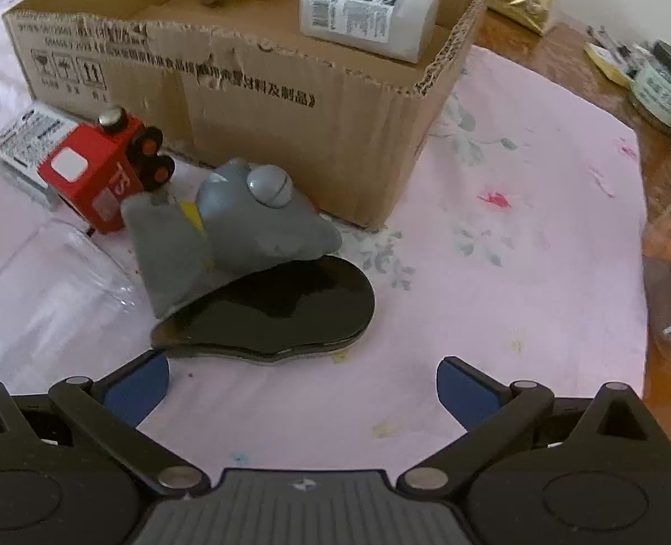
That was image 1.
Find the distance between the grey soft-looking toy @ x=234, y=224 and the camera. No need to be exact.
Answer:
approx. 137 millimeters
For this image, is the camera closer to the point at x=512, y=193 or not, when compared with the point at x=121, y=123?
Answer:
no
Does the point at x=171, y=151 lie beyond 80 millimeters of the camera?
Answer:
yes
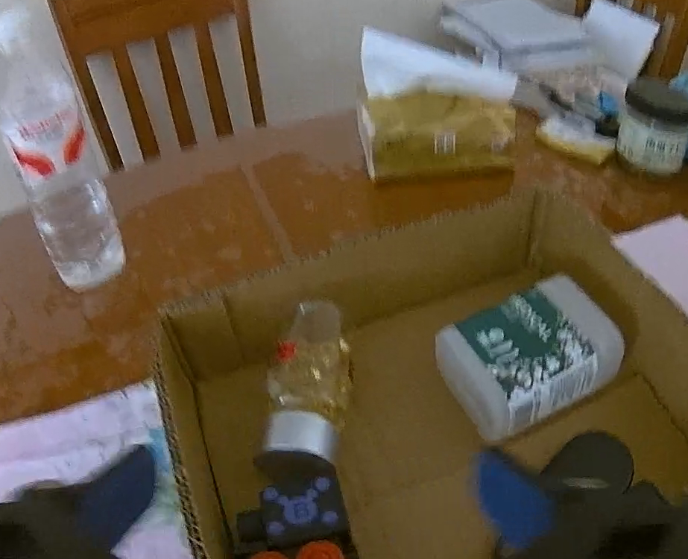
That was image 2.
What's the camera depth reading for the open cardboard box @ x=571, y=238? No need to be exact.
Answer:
approx. 319 millimeters
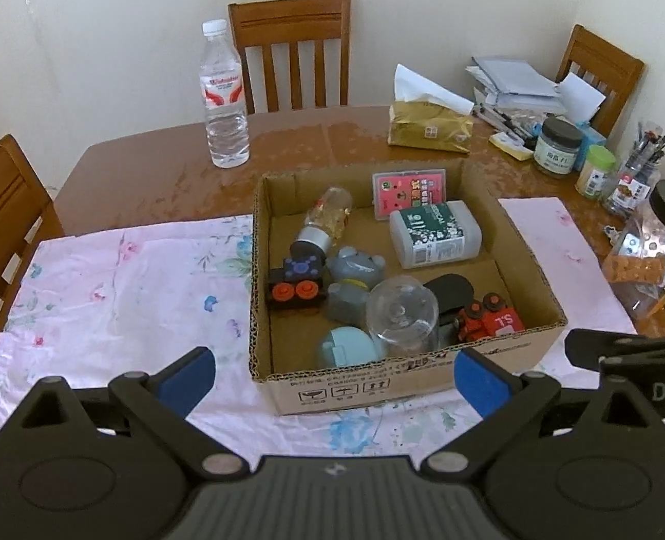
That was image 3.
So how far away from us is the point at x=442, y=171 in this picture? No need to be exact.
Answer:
approx. 424 millimeters
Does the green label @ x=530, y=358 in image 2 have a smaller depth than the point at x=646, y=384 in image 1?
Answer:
no
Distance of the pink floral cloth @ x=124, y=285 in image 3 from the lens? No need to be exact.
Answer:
approx. 393 millimeters
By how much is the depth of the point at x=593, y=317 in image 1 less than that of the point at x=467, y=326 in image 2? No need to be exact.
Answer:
94 millimeters
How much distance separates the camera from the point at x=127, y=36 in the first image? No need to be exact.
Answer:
approx. 142 millimeters
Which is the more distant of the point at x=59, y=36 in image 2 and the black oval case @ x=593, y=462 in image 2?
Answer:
the point at x=59, y=36 in image 2
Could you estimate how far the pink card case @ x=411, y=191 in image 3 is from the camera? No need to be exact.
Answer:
approx. 428 millimeters
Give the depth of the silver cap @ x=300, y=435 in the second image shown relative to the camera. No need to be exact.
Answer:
approx. 236 millimeters
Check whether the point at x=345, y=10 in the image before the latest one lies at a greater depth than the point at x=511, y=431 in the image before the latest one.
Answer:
yes
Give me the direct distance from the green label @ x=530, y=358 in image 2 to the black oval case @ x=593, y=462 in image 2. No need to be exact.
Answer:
approx. 60 millimeters
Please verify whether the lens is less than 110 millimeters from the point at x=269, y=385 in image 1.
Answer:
no
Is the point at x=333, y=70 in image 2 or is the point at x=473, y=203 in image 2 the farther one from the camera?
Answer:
the point at x=333, y=70 in image 2
